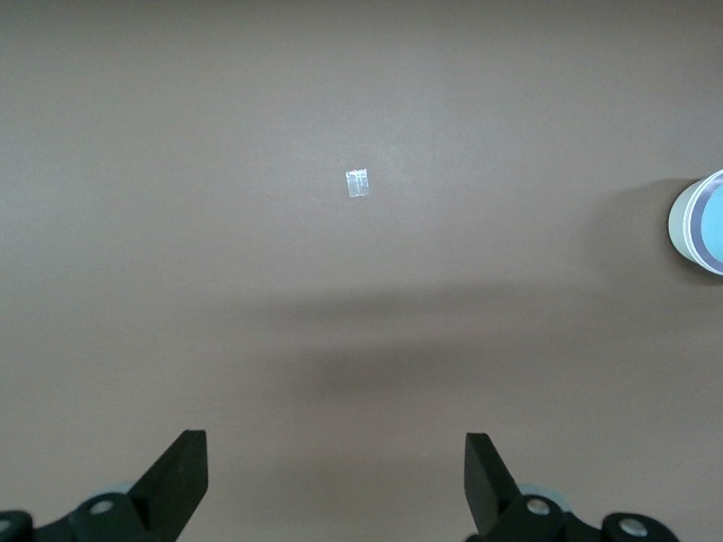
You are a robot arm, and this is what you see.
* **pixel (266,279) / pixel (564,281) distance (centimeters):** 36
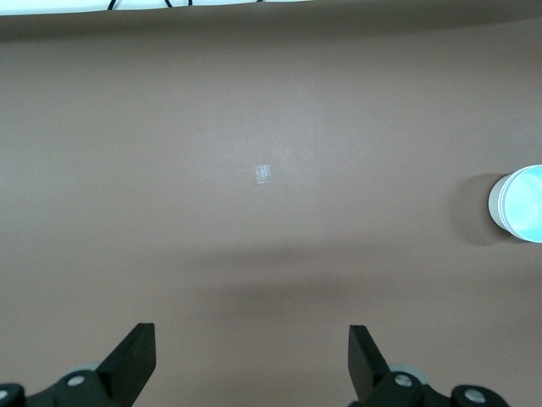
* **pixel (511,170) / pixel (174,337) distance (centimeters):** 65
